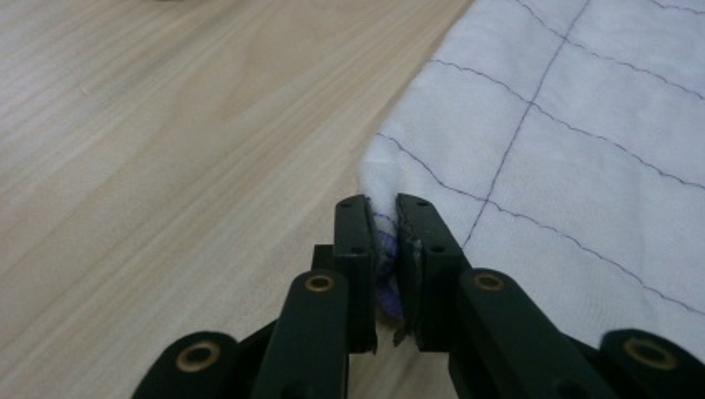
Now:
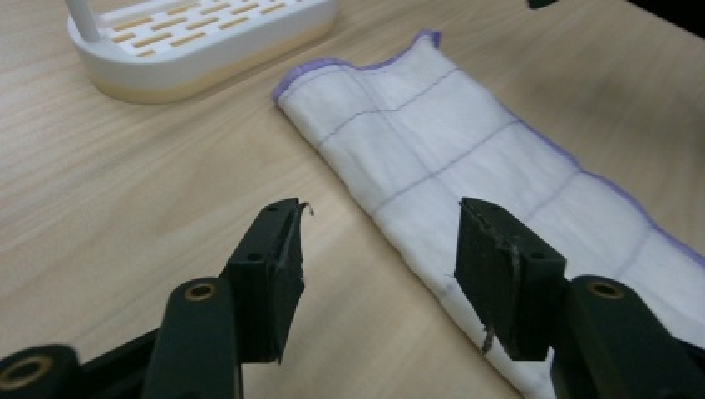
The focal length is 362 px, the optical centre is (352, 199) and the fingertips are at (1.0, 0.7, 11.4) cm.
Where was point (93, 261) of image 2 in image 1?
[167, 151]
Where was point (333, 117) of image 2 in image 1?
out of view
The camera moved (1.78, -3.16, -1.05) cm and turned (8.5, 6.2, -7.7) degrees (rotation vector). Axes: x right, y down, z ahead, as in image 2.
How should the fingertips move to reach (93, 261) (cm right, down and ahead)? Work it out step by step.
Same point in image 1: (167, 151)
Lens distortion: small
Without the rotation = (167, 151) rotated by (-8.5, -6.2, 7.7) degrees = (123, 175)
Parallax in y = 175 - 261 = -86 px
Pixels from centre = 175 - 199 = -24 px
Depth = (focal length · move down - pixels from centre · move ahead) / parallax = (362 · (-3.16) - (-24) · (-1.05)) / (-86) = (-1143.92 - 25.2) / (-86) = -1169.12 / (-86) = 13.6 cm
Right of the camera = (x - centre x) · depth / focal length = (93 - 352) · 13.6 / 362 = -9.7 cm
Down from the camera = (y - centre y) · depth / focal length = (261 - 199) · 13.6 / 362 = 2.3 cm
From the fingertips = (right, down, depth) - fingertips = (-9.7, 2.3, 13.6) - (1.0, 0.7, 11.4) = (-10.7, 1.6, 2.2) cm
Between the fingers? no
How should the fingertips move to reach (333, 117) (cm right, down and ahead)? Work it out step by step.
Same point in image 1: out of view, so can't triangulate
Depth by eye ≈ 18.4 cm
Right of the camera = (x - centre x) · depth / focal length = (333 - 352) · 18.4 / 362 = -1.0 cm
Down from the camera = (y - centre y) · depth / focal length = (117 - 199) · 18.4 / 362 = -4.2 cm
From the fingertips = (right, down, depth) - fingertips = (-1.0, -4.2, 18.4) - (1.0, 0.7, 11.4) = (-2.0, -4.9, 7.0) cm
Between the fingers? no
